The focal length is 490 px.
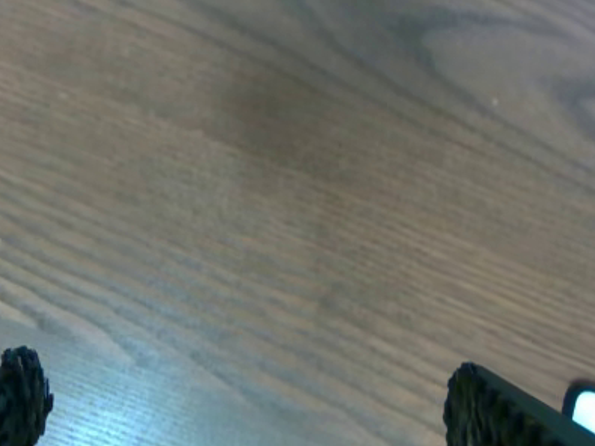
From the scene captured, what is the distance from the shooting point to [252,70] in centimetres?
30.2

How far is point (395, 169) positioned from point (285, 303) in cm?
10.7

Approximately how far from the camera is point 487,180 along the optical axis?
31.8 cm

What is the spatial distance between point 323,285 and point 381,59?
5.76 inches

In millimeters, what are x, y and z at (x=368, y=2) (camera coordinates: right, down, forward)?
(44, -140, 316)

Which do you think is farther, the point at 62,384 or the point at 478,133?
the point at 478,133

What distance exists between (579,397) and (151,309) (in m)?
0.259

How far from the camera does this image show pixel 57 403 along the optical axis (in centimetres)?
26.9

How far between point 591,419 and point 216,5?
0.337m

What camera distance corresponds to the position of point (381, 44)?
315mm

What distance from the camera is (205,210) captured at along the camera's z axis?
290mm

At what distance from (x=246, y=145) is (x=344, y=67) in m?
0.079

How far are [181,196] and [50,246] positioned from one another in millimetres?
83

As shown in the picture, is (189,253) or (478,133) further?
(478,133)

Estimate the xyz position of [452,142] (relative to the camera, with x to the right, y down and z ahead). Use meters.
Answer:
(0.096, -0.050, 0.317)

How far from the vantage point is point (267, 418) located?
0.939 feet

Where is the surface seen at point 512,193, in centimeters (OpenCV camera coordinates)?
(13.3, -1.8, 32.0)

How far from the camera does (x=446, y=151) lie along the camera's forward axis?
12.43 inches

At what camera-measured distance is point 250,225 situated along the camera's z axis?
0.294m

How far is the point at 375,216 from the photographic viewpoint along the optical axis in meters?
0.306

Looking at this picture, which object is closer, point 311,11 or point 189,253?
point 189,253
